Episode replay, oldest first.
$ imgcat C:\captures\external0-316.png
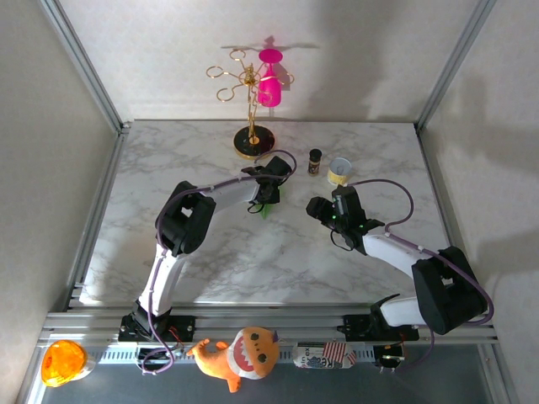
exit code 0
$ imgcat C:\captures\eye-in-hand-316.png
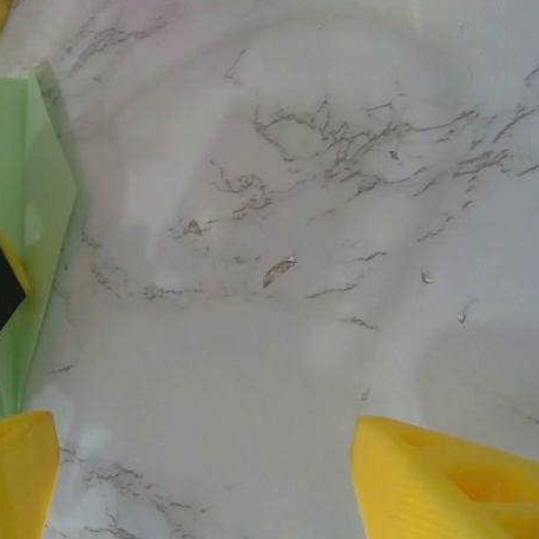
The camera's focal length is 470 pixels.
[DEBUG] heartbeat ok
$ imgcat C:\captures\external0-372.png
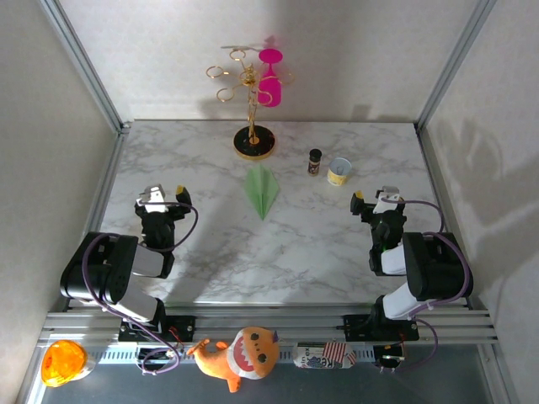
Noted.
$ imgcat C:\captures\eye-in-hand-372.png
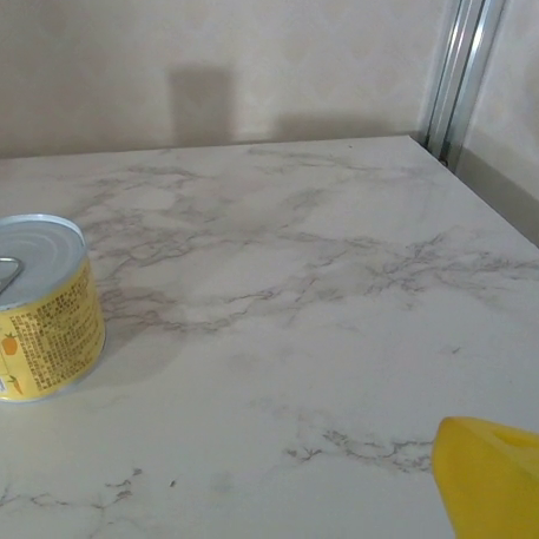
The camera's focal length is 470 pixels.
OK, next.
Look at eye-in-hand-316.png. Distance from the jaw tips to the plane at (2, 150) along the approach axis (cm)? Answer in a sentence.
Along the gripper's pointing direction, the plane at (2, 150) lies ahead of the fingertips by 18.5 cm.
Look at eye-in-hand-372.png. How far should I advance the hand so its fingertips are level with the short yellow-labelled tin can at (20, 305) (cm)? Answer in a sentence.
Along the gripper's pointing direction, the short yellow-labelled tin can at (20, 305) lies ahead of the fingertips by 9.8 cm.
